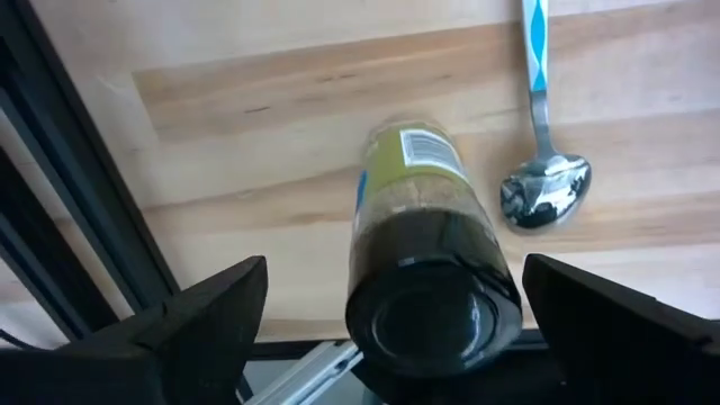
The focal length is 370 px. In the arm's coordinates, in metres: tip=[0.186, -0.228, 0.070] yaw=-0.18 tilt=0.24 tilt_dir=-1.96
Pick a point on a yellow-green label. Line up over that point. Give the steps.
Yellow-green label: at (387, 163)
Where the gripper would land: (396, 270)
Offset right in the image ≈ -0.003 m
Offset up in the image ≈ 0.016 m
Image right, in the arm's axes = (cos(yaw), sin(yaw)) = (cos(-0.18), sin(-0.18)) = (0.984, -0.179)
Image up, in the arm's axes = (-sin(yaw), cos(yaw)) = (0.179, 0.984)
Move = offset right · image right + offset up · image up = -0.003 · (0.984, -0.179) + 0.016 · (0.179, 0.984) = (0.000, 0.016) m
New position = tip + move = (0.186, -0.228) + (0.000, 0.016) = (0.186, -0.212) m
Distance to move = √(0.000² + 0.016²) = 0.016 m
Lined up already (within 0.02 m)? 0.016 < 0.02, so yes
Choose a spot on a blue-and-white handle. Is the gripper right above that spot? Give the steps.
Blue-and-white handle: at (537, 47)
Where the gripper would land: (396, 270)
Offset right in the image ≈ 0.057 m
Offset up in the image ≈ 0.049 m
Image right, in the arm's axes = (cos(yaw), sin(yaw)) = (cos(-0.18), sin(-0.18)) = (0.984, -0.179)
Image up, in the arm's axes = (-sin(yaw), cos(yaw)) = (0.179, 0.984)
Move = offset right · image right + offset up · image up = 0.057 · (0.984, -0.179) + 0.049 · (0.179, 0.984) = (0.065, 0.038) m
New position = tip + move = (0.186, -0.228) + (0.065, 0.038) = (0.251, -0.190) m
Distance to move = √(0.065² + 0.038²) = 0.075 m
Lined up (within 0.02 m)? 0.075 ≥ 0.02, so no
